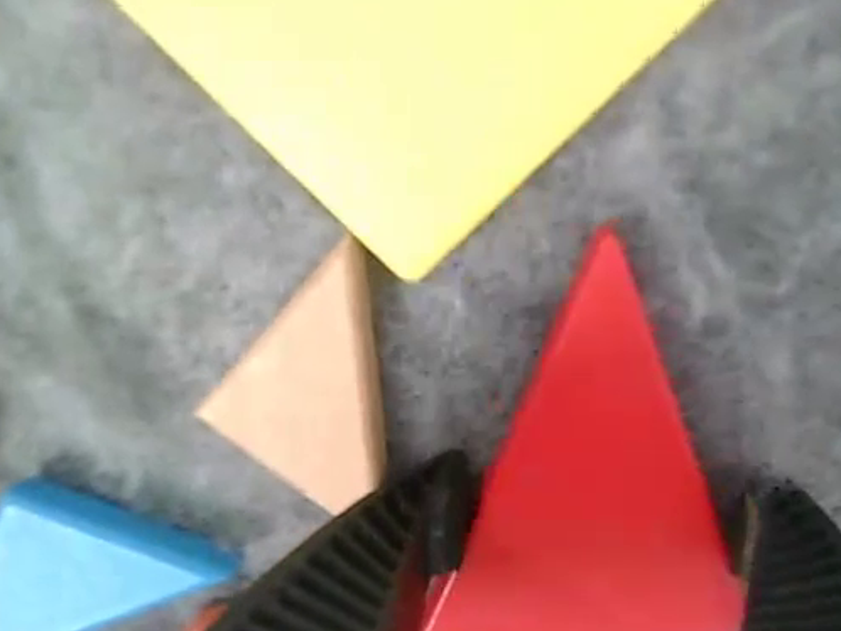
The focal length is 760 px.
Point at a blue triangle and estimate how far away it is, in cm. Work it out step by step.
Pixel: (68, 569)
Opposite edges: (56, 484), (108, 621)
Apparent span = √((108 − 56)² + (621 − 484)²) = 147 px
Actual span ≈ 2.2 cm
Depth = focal length × actual span ÷ apparent span = 760 × 2.2 ÷ 147 = 11.4 cm
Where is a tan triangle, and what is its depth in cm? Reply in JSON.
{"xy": [304, 392], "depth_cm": 10.7}
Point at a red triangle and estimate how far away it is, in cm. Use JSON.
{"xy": [600, 442], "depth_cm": 10.9}
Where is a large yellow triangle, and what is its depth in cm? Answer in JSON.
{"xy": [416, 71], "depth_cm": 9.2}
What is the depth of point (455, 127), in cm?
9.4
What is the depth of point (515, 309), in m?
0.11
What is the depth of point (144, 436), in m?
0.12
